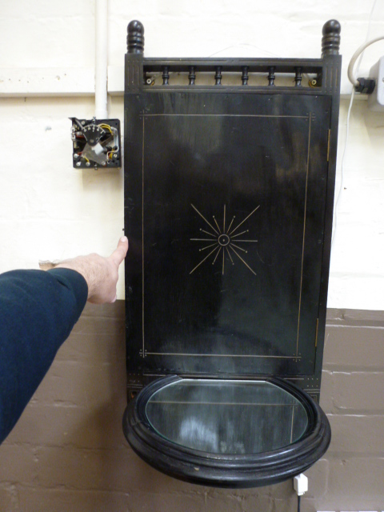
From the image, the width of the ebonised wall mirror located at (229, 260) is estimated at 34 cm.
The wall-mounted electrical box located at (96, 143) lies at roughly 86 cm from the camera.
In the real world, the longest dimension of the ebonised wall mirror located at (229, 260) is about 74 cm.
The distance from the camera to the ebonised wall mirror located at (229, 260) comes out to 86 cm.
